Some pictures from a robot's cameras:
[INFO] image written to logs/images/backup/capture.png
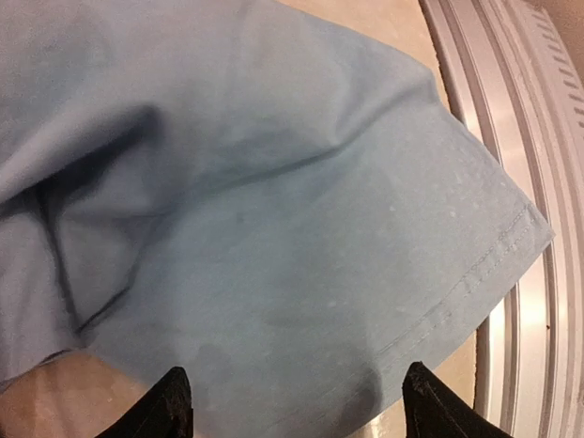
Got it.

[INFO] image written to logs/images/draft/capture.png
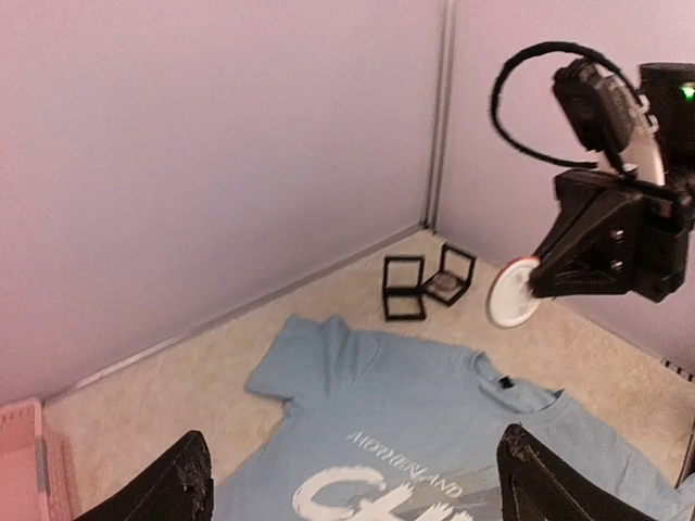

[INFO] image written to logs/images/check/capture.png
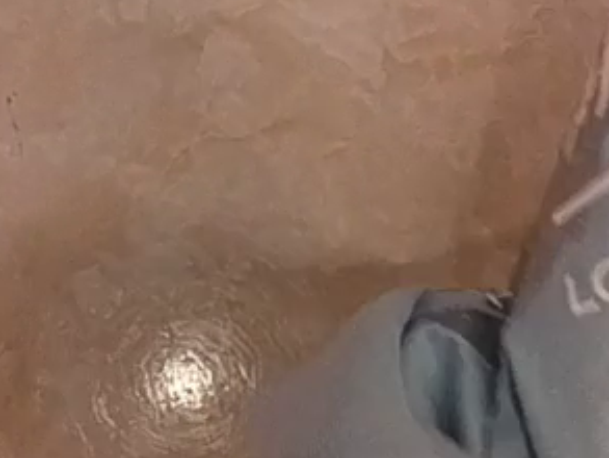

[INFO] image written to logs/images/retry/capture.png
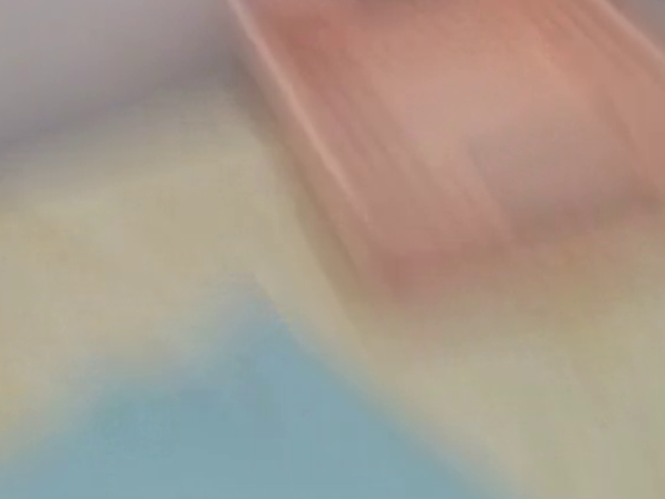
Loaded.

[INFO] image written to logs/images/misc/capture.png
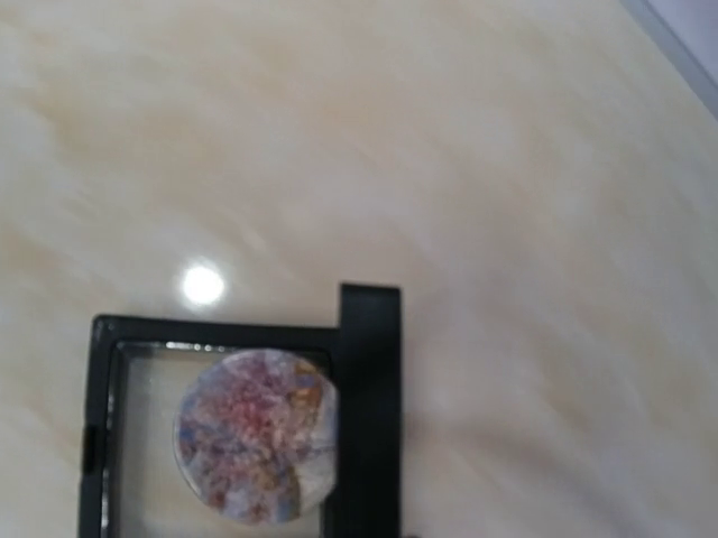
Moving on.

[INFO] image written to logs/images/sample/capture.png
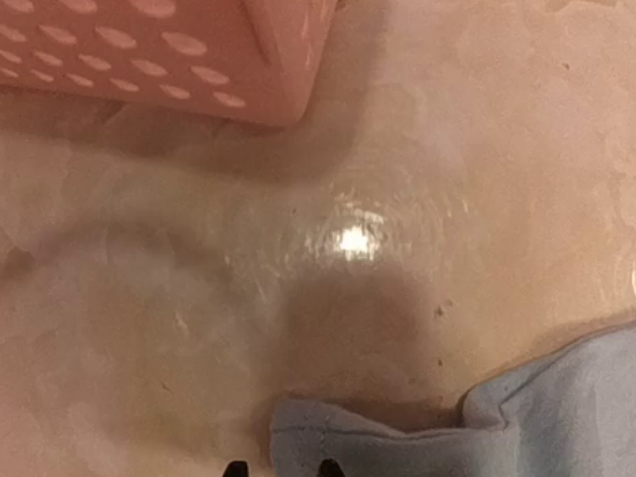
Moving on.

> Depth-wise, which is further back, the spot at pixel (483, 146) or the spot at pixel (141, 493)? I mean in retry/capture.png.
spot at pixel (483, 146)
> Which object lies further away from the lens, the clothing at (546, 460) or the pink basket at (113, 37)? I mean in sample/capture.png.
clothing
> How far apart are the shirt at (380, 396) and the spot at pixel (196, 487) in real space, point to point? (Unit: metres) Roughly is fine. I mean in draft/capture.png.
0.44
